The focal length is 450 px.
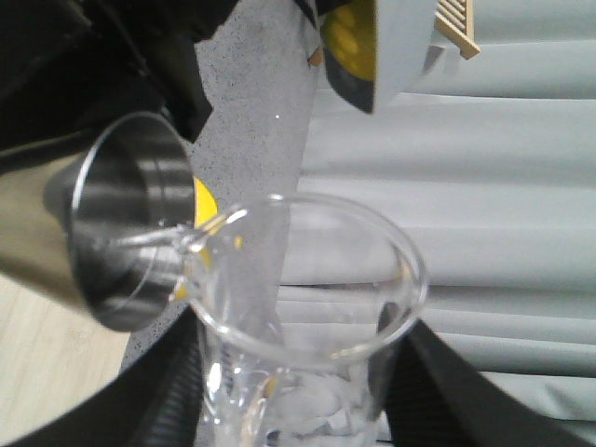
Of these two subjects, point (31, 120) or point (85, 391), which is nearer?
point (31, 120)

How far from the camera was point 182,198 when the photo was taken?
124 millimetres

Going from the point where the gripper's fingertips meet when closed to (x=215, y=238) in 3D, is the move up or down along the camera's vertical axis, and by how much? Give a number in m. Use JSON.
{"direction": "up", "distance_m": 0.026}

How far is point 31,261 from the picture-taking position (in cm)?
9.1

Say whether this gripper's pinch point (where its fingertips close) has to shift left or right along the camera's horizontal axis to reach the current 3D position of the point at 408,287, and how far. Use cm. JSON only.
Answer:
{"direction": "right", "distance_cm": 2.1}

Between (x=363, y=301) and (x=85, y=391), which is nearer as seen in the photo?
(x=363, y=301)

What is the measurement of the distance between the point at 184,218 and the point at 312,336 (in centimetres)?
5.0

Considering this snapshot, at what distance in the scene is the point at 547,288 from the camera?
1.983 feet

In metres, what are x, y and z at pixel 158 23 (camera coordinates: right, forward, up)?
(-0.043, 0.138, 0.057)

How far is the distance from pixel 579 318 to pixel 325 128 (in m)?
0.468

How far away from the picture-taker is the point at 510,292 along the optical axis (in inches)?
24.25

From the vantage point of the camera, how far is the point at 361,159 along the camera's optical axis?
752 mm

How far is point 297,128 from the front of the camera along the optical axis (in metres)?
0.741

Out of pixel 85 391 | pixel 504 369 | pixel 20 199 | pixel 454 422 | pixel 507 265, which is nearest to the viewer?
pixel 454 422

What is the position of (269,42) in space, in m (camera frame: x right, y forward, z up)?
(-0.043, 0.612, 0.229)

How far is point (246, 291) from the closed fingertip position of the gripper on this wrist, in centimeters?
2.0

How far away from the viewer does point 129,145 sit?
108mm

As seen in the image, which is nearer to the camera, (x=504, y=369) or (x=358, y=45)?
(x=358, y=45)

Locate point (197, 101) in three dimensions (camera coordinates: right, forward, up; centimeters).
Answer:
(-4.1, 18.2, 4.4)

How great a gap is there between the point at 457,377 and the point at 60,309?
23.8 cm

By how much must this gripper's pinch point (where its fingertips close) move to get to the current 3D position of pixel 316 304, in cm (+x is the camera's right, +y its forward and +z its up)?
(0.3, 0.6, 0.7)

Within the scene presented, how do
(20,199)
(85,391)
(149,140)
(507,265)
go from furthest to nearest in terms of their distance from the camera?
1. (507,265)
2. (85,391)
3. (149,140)
4. (20,199)

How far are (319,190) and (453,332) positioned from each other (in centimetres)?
30.5

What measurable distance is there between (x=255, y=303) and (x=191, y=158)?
32.5 centimetres

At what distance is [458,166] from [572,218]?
17.2 cm

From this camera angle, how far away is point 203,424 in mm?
103

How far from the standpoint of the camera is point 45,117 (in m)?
0.113
